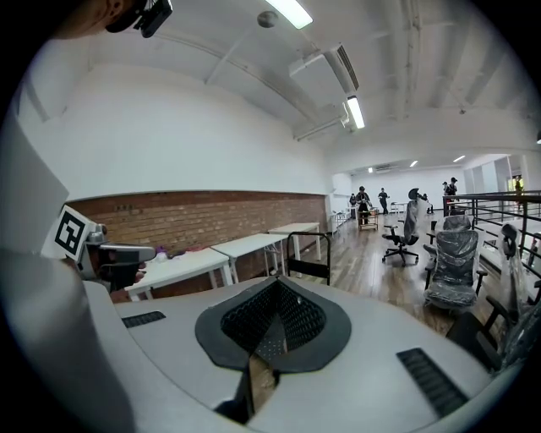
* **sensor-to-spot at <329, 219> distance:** 4.2 m.
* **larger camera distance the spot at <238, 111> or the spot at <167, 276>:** The spot at <238, 111>.
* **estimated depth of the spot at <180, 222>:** 1.2 m.
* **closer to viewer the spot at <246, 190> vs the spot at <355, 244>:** The spot at <246, 190>.
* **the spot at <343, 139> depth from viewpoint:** 3.5 m.
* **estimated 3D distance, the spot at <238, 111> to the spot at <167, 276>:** 2.3 m.
